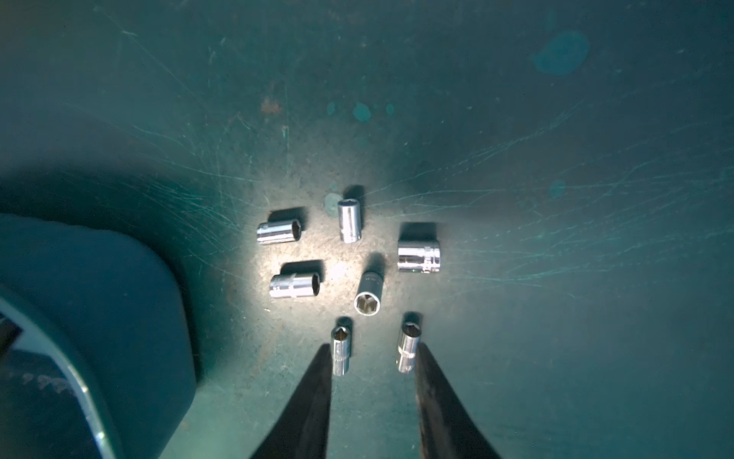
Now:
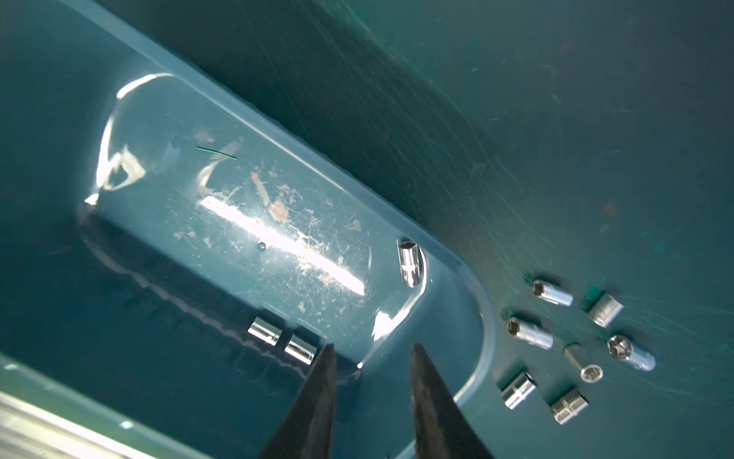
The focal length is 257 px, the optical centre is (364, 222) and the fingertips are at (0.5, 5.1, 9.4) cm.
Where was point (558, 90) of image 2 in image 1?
[125, 25]
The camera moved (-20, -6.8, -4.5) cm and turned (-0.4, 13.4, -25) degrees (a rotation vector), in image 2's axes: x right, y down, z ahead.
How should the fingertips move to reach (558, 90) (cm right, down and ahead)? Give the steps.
In image 1: (125, 25)
Lens distortion: small
Corrected for the turn = (125, 25) rotated by (0.4, -13.4, 25) degrees = (132, -146)
Shift in x = 132 - 558 = -426 px
Pixels from centre = 132 - 364 = -232 px
Depth = (focal length * move right - pixels from centre * move ahead) / shift = (257 * (-20) - (-232) * (-4.5)) / (-426) = (-5140 - 1044) / (-426) = -6184 / (-426) = 14.5 cm
Right of the camera: about 10.9 cm
Down from the camera: about -6.9 cm
From the fingertips = (right, down, depth) - fingertips = (10.9, -6.9, 14.5) - (0.5, 5.1, 9.4) = (10.4, -12.0, 5.1) cm
Would closing now pinch that exact spot? no
